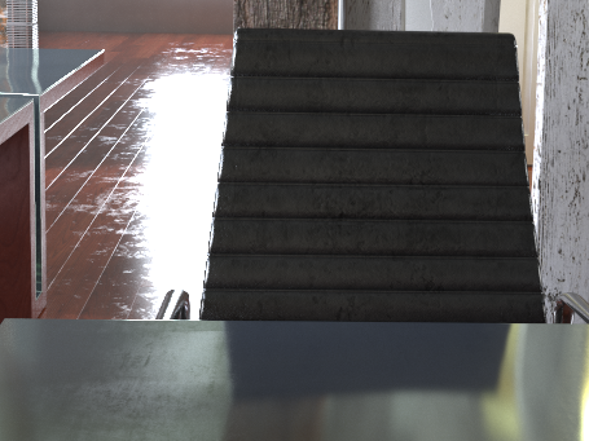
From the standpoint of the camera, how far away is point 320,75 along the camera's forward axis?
1661 millimetres

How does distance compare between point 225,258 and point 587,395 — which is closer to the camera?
point 587,395

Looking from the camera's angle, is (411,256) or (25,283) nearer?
(411,256)

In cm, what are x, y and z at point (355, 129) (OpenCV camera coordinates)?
(9, -13, 167)

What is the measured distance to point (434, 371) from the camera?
1182 mm

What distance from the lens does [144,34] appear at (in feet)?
37.5

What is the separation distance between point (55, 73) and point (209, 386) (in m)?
2.82

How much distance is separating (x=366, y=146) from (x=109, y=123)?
16.6 feet

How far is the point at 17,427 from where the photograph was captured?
1.05 meters

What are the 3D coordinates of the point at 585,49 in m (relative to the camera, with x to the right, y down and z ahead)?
(0.51, -0.30, 1.99)

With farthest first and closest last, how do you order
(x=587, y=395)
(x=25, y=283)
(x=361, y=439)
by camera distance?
(x=25, y=283) > (x=587, y=395) > (x=361, y=439)

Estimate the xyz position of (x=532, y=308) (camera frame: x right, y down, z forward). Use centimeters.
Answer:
(34, 12, 166)

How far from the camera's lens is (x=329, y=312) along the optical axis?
1654mm

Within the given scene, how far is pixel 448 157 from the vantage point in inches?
66.0

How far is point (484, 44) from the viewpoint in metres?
1.66

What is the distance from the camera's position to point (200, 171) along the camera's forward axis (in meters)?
5.41

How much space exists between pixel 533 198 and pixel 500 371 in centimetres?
93

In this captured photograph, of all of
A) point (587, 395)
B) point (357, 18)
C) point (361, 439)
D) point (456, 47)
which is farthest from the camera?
point (357, 18)

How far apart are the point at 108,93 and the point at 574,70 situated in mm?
5938

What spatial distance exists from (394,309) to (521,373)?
19.0 inches

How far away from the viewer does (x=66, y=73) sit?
3.80m

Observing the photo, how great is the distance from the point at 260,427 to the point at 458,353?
0.27m

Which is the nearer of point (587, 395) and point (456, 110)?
point (587, 395)
